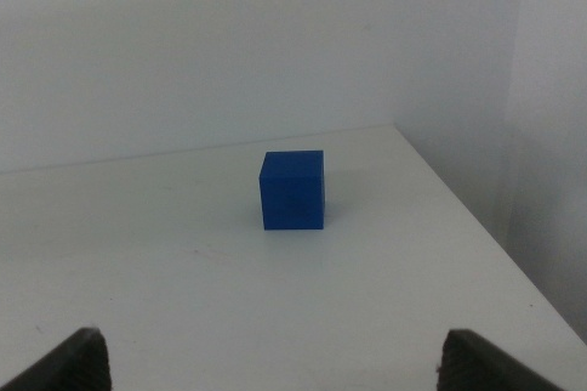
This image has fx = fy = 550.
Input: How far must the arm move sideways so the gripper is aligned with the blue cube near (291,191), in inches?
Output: Right: 1.2 in
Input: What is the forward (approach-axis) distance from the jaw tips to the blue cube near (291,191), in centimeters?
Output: 31.4 cm
